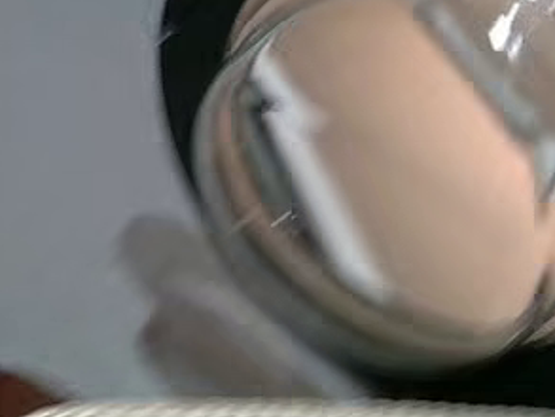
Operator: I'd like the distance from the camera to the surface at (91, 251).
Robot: 92.3 cm
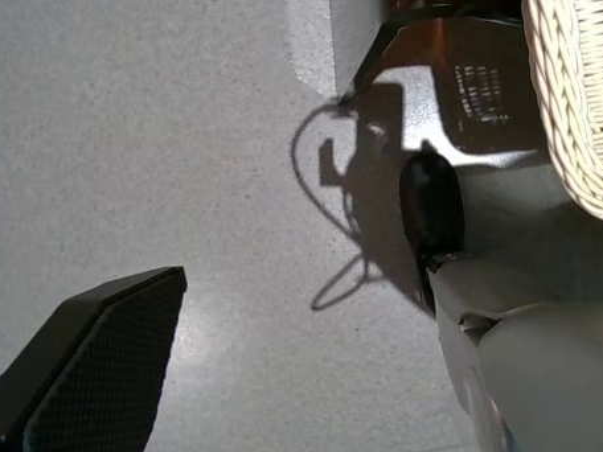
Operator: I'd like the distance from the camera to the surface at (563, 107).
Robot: 20.4 cm
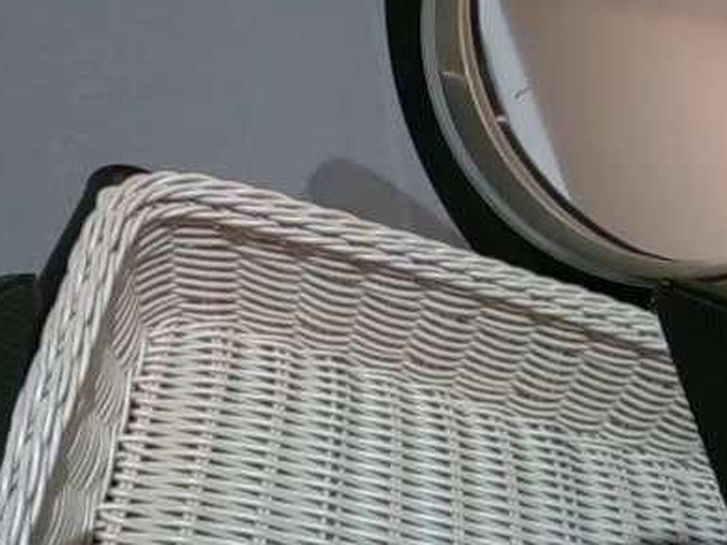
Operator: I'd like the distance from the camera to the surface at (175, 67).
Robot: 92.5 cm
